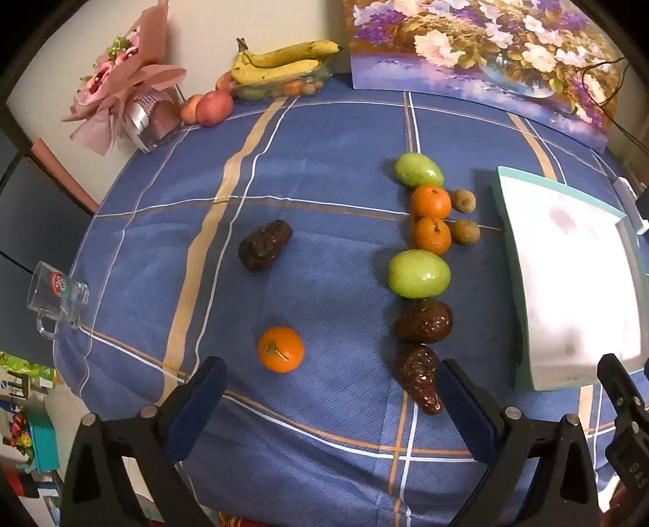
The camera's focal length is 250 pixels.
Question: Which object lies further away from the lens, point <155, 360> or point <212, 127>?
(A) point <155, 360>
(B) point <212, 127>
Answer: B

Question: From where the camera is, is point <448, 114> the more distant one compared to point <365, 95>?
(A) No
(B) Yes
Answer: A

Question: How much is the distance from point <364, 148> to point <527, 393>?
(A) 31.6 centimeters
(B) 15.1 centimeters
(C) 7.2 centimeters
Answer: A

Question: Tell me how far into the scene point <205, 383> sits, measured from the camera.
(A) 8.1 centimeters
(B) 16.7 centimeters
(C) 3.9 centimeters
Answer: A

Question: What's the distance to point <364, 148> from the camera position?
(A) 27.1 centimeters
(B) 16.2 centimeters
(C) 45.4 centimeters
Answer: A

